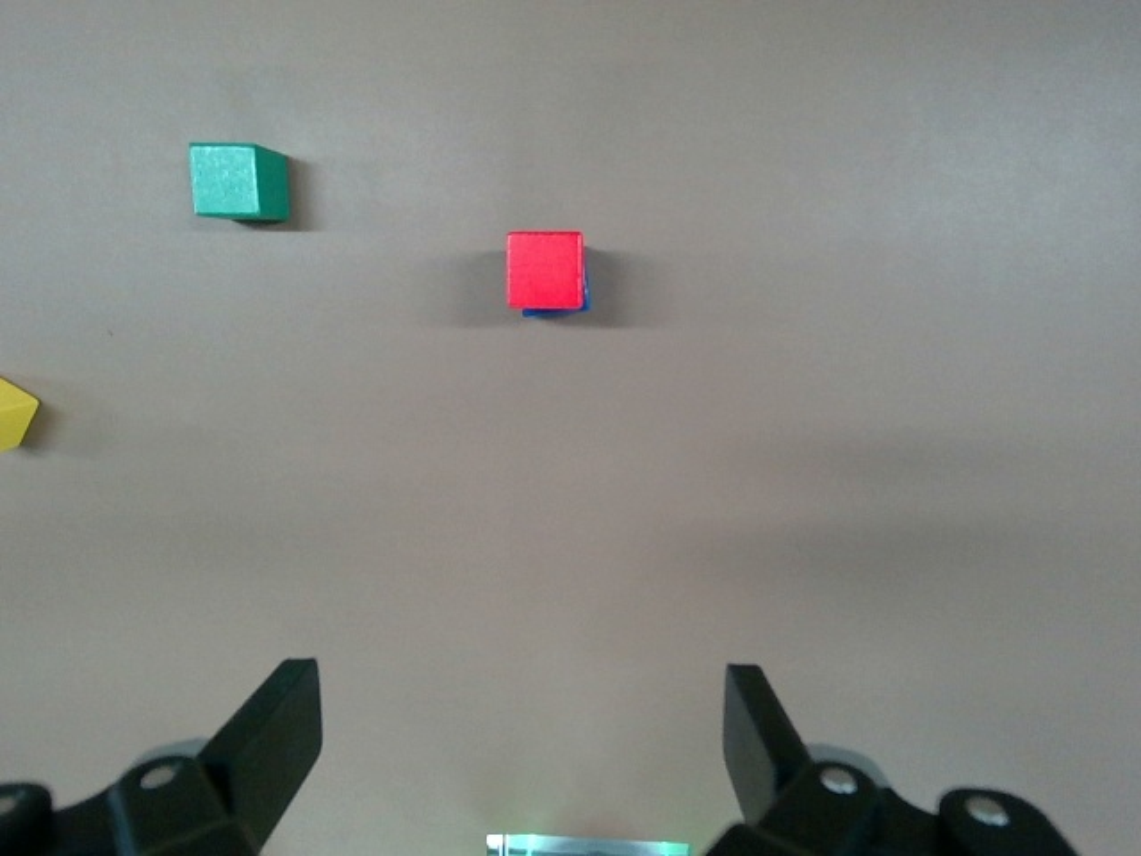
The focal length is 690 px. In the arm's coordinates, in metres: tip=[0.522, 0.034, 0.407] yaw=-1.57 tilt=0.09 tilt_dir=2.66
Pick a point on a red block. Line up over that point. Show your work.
Red block: pixel (544, 259)
Going straight down, the gripper lands at: (577, 406)
Gap right in the picture ≈ -0.018 m
Gap up in the picture ≈ 0.113 m
Picture right, in the arm's axes = (cos(yaw), sin(yaw)) = (cos(-1.57), sin(-1.57)) = (0.001, -1.000)
Picture up, in the arm's axes = (-sin(yaw), cos(yaw)) = (1.000, 0.001)
Move = gap right · picture right + gap up · picture up = -0.018 · (0.001, -1.000) + 0.113 · (1.000, 0.001) = (0.113, 0.018) m
Target = tip + move = (0.522, 0.034) + (0.113, 0.018) = (0.635, 0.052) m
Length of the move = √(0.113² + 0.018²) = 0.114 m
Lined up already (within 0.02 m)? 0.114 ≥ 0.02, so no
